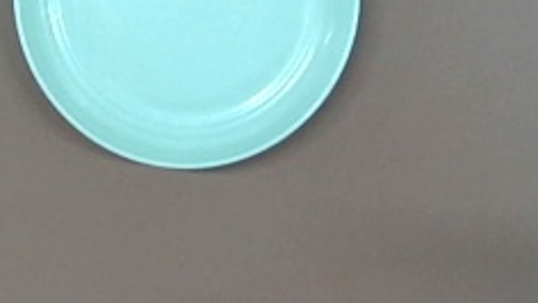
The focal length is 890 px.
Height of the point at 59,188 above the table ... 0.0 inches
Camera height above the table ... 21.4 inches
